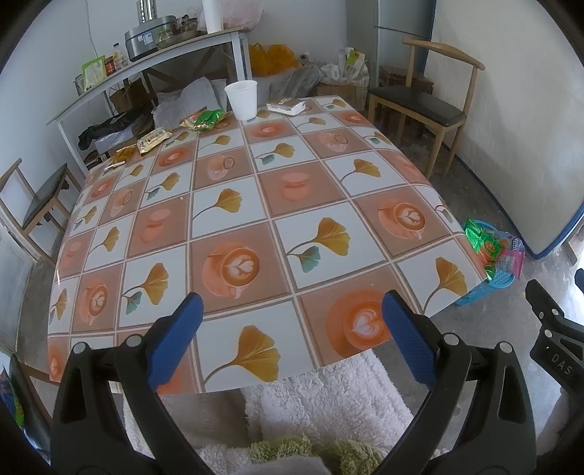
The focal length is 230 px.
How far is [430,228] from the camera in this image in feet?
0.746

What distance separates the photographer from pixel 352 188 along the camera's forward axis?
10.97 inches

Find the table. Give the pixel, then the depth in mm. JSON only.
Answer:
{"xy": [277, 205], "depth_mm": 267}

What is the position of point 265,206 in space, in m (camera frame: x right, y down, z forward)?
(-0.034, -0.031, 0.268)

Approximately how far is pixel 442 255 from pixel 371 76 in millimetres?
1735

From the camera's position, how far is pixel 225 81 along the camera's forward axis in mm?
1193

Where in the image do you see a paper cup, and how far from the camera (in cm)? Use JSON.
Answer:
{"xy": [242, 99], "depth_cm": 41.5}

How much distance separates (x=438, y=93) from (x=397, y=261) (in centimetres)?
165.2

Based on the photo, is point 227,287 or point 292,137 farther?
point 292,137

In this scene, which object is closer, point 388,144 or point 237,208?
point 237,208

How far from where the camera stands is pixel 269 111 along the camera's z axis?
0.483 meters

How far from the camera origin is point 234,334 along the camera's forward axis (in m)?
0.171

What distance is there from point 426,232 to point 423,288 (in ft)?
0.239

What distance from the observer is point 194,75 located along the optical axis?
1332 mm

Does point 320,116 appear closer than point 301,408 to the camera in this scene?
No

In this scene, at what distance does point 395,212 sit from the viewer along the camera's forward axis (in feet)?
0.813

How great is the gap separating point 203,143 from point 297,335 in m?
0.396

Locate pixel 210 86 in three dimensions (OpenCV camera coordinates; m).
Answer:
(-0.545, -0.959, 1.176)

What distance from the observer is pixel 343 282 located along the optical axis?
0.645 ft
